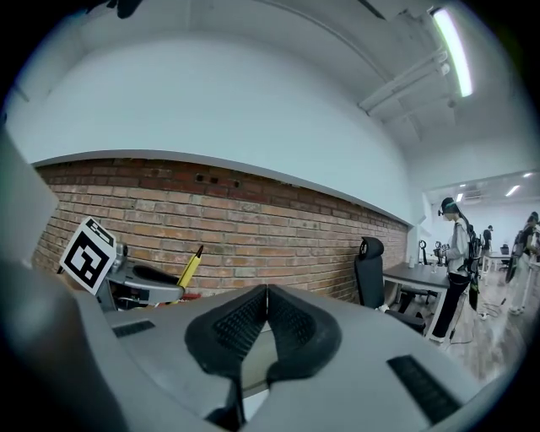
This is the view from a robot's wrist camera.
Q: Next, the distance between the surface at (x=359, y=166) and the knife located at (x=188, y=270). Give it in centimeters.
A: Close to 119.9 cm.
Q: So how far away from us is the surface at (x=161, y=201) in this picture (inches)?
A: Looks like 19.7 in.
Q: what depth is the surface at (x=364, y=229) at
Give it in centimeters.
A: That's 101.2 cm.
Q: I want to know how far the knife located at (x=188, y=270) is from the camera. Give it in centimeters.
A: 19.4 cm from the camera.
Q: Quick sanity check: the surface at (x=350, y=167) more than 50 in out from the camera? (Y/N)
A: N
